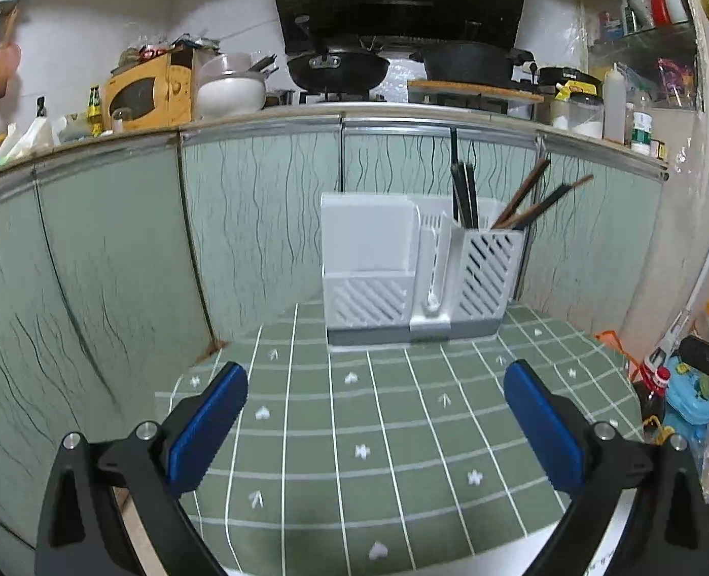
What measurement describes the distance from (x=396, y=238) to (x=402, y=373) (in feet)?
0.521

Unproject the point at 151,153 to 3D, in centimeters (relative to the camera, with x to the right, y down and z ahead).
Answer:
(-50.7, -32.4, 60.0)

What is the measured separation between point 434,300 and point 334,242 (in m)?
0.138

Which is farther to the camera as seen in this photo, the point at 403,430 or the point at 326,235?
the point at 326,235

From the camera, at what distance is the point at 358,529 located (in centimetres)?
19.7

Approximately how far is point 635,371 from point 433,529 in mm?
713

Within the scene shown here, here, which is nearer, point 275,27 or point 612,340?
point 612,340

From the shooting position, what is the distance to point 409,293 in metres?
0.360

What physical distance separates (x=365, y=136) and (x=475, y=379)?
0.540 metres

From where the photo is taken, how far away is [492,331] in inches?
15.90

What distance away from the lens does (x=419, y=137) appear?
0.611 m

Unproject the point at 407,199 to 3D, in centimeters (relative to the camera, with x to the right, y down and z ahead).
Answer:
(6.2, -10.5, 35.7)

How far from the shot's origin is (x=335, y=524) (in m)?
0.200

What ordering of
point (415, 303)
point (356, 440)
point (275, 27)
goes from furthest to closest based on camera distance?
point (275, 27)
point (415, 303)
point (356, 440)

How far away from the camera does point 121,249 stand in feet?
1.833

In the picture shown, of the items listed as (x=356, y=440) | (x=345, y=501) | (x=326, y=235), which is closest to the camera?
(x=345, y=501)

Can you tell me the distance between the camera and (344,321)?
0.371 meters

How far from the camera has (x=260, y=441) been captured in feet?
0.890

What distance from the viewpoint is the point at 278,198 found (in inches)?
28.45

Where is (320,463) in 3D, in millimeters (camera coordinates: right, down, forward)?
(-33, 161, 254)

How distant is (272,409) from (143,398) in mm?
577

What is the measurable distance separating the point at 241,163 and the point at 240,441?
0.644 meters
